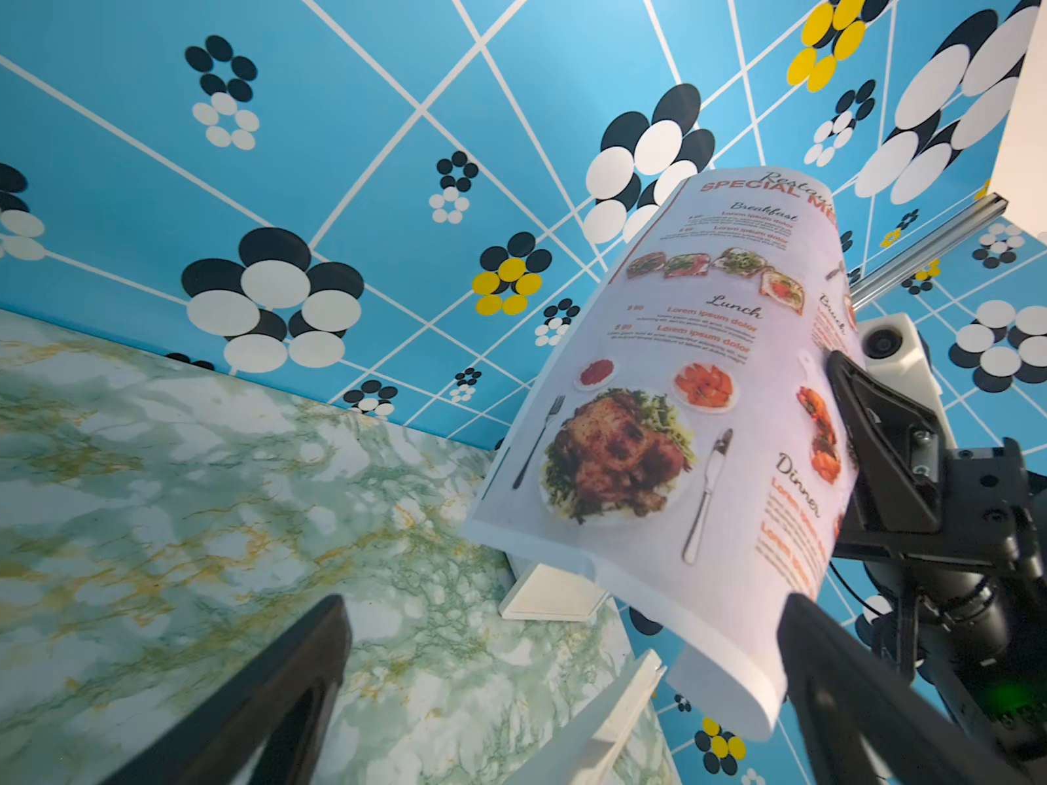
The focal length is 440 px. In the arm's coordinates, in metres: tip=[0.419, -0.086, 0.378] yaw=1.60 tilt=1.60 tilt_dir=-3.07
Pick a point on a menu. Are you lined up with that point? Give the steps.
Menu: pixel (672, 478)
Going straight down, the gripper lands: below the picture
Offset right in the picture ~ 0.033 m
Offset up in the picture ~ 0.058 m
Picture right, in the arm's axes = (cos(yaw), sin(yaw)) = (cos(1.60), sin(1.60)) = (-0.029, 1.000)
Picture up, in the arm's axes = (-sin(yaw), cos(yaw)) = (-1.000, -0.029)
Move = offset right * picture right + offset up * picture up = 0.033 * (-0.029, 1.000) + 0.058 * (-1.000, -0.029) = (-0.059, 0.031) m
Target = tip + move = (0.419, -0.086) + (-0.059, 0.031) = (0.360, -0.055) m
Length of the move = sqrt((-0.059)**2 + 0.031**2) = 0.067 m
Lined up (within 0.02 m)? 0.067 >= 0.02, so no
